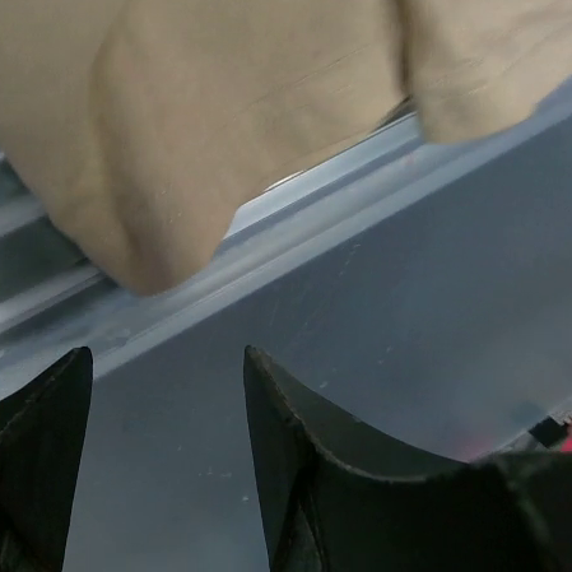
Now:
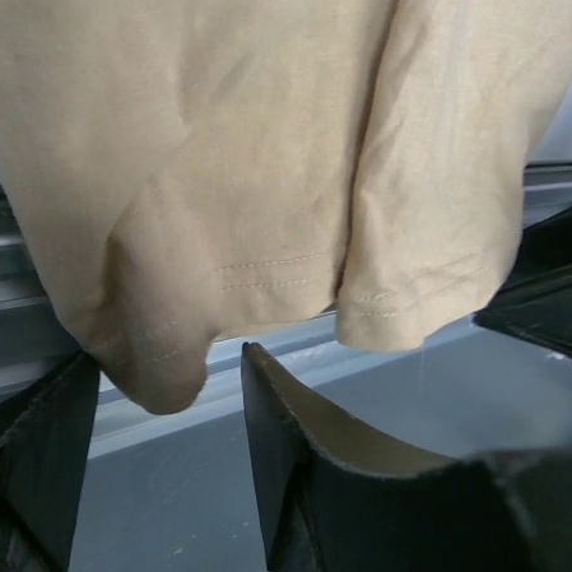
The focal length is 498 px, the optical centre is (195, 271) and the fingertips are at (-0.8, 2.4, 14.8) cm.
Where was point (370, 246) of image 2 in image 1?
[428, 13]
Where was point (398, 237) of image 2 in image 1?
out of view
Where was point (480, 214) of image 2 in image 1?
out of view
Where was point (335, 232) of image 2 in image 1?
[378, 12]
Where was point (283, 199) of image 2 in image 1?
out of view
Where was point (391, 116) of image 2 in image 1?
out of view
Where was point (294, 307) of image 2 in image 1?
[347, 120]
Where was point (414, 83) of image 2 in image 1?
out of view
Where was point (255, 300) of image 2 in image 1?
[302, 126]
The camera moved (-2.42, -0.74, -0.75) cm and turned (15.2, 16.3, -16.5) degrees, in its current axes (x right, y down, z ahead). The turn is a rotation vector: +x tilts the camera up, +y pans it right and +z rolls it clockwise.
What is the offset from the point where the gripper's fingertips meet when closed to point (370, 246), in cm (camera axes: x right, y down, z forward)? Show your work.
Same point in image 1: (428, 13)
Lens distortion: small
With the camera's turn undone = (428, 13) rotated by (-15.2, -16.3, 16.5) degrees = (297, 222)
Disparity in x = 297 - 370 = -73 px
Pixels from centre = 297 - 195 = 102 px
Depth = (focal length * move right - pixels from centre * move ahead) / disparity = (498 * (-2.42) - 102 * (-0.75)) / (-73) = (-1205.16 - (-76.5)) / (-73) = -1128.66 / (-73) = 15.5 cm
Right of the camera = (x - centre x) * depth / focal length = (370 - 195) * 15.5 / 498 = 5.4 cm
Down from the camera = (y - centre y) * depth / focal length = (246 - 271) * 15.5 / 498 = -0.8 cm
From the fingertips = (right, down, depth) - fingertips = (5.4, -0.8, 15.5) - (-0.8, 2.4, 14.8) = (6.2, -3.2, 0.7) cm
If I closed now, would that point be between the fingertips? no
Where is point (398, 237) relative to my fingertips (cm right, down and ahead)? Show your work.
Same point in image 1: out of view, so can't triangulate
Estimated depth ~ 15.6 cm
Right of the camera = (x - centre x) * depth / focal length = (398 - 195) * 15.6 / 498 = 6.4 cm
Down from the camera = (y - centre y) * depth / focal length = (237 - 271) * 15.6 / 498 = -1.1 cm
From the fingertips = (right, down, depth) - fingertips = (6.4, -1.1, 15.6) - (-0.8, 2.4, 14.8) = (7.2, -3.5, 0.8) cm
If I closed now, would that point be between the fingertips? no
